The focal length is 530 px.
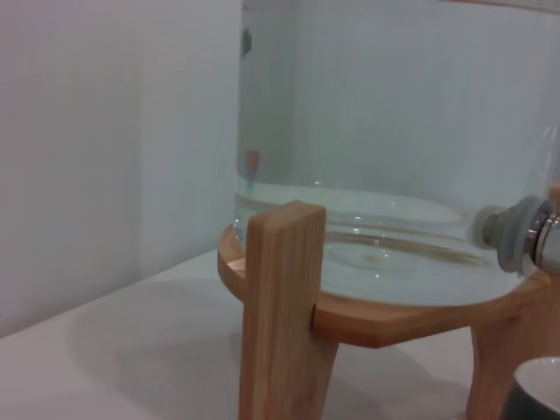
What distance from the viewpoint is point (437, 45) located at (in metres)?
0.209

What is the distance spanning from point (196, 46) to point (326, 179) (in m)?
0.283

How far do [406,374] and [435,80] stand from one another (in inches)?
8.65

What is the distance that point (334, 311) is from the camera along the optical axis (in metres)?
0.212

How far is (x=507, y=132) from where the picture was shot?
219 mm

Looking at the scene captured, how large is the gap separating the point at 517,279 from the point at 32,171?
1.017 ft

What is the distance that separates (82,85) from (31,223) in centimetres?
10.5

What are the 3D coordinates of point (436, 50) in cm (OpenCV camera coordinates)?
(6.3, -6.3, 20.9)

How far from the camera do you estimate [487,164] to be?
0.726ft

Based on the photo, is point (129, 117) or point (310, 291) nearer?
point (310, 291)

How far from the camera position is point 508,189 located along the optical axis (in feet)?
0.738

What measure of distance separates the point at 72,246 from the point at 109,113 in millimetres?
107

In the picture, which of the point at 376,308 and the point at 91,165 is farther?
the point at 91,165

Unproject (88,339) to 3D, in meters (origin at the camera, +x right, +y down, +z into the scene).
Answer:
(-0.129, 0.089, 0.376)

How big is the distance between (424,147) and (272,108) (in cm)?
7.0

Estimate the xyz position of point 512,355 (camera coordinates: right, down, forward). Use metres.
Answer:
(0.127, 0.076, 0.287)

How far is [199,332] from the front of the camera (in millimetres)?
392

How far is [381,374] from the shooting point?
1.177 ft

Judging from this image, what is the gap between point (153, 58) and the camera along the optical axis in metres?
0.437

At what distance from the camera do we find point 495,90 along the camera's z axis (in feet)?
0.697

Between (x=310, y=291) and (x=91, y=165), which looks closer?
(x=310, y=291)
